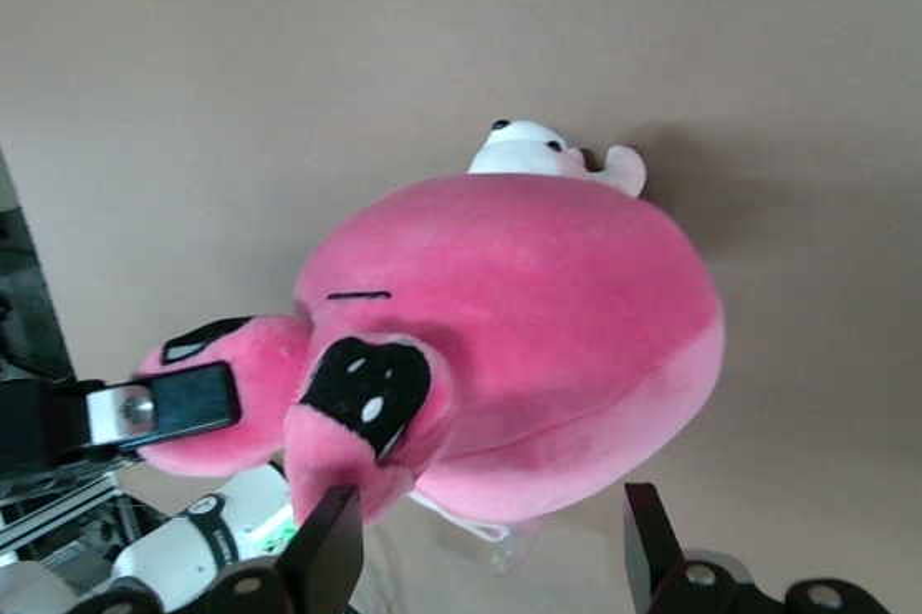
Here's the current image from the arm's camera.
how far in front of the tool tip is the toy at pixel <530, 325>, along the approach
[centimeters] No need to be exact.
7
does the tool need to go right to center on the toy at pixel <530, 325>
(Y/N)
Y.
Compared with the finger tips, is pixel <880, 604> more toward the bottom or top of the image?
Bottom.
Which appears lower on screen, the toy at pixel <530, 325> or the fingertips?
The fingertips.
